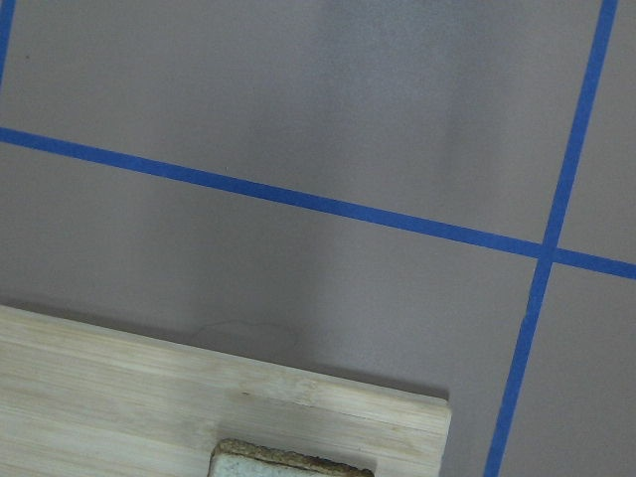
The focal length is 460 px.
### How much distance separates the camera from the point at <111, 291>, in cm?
33.0 cm from the camera.

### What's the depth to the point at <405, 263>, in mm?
Close to 320 mm.

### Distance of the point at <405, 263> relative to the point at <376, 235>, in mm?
Approximately 29 mm.

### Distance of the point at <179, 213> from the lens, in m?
0.325 m or so.

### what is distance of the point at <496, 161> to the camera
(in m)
0.313 m, roughly.

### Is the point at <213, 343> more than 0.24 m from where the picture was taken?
Yes.

